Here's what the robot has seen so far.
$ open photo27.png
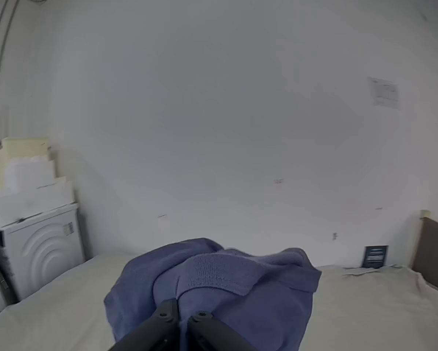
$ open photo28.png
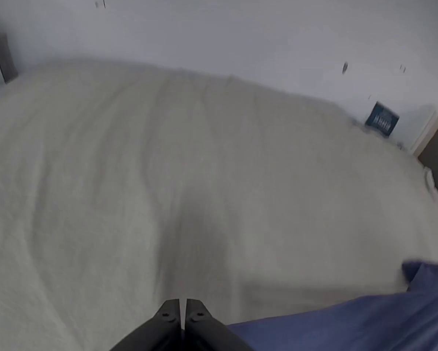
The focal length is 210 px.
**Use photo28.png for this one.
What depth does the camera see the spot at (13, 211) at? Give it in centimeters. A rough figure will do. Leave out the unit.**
21

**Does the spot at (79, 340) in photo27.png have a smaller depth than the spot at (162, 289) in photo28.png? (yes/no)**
No.

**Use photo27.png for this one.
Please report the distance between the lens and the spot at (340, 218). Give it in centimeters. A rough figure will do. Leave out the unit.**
101

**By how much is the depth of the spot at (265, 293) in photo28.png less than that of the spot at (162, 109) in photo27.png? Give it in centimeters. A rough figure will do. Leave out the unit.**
89

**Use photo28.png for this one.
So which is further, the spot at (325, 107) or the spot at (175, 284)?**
spot at (325, 107)

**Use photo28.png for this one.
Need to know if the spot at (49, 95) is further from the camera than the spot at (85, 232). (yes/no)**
Yes.

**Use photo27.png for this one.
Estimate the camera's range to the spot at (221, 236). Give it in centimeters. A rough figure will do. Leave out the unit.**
112

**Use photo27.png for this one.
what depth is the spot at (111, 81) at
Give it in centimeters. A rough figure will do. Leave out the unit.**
117

